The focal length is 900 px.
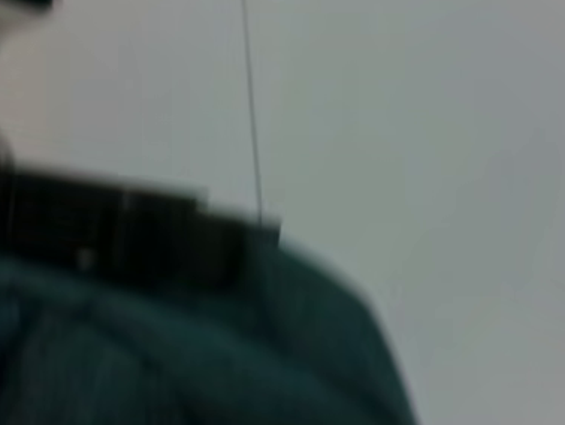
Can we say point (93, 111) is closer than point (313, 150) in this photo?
No

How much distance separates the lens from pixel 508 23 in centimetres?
52.2

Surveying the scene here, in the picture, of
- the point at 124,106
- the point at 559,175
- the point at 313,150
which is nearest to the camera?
the point at 559,175

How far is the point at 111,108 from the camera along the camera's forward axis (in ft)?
2.89

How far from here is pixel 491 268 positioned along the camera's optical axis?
1.821 ft

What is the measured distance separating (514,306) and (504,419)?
7.7 cm

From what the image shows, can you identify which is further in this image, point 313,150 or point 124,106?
point 124,106

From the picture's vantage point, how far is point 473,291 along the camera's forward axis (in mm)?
569

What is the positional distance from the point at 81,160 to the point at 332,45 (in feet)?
1.28

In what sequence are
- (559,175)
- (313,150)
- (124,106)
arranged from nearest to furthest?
1. (559,175)
2. (313,150)
3. (124,106)

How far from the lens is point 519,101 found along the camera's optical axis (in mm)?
523

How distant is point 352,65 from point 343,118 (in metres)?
0.04

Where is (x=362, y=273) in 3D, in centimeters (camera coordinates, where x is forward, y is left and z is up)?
(64.5, -5.7, -4.3)

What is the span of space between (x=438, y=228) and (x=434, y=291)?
0.04m

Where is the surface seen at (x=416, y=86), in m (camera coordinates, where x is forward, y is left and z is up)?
(0.581, -0.086, 0.081)

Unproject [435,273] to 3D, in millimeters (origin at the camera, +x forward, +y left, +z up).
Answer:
(591, -101, -40)

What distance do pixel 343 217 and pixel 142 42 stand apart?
28.7cm

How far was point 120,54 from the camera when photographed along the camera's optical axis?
0.85 meters

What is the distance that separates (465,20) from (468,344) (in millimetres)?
204

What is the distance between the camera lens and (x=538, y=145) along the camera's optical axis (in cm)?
51.6

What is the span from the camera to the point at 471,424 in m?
0.58

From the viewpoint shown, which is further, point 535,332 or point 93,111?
point 93,111

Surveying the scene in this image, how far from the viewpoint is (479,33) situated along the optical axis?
0.54 m
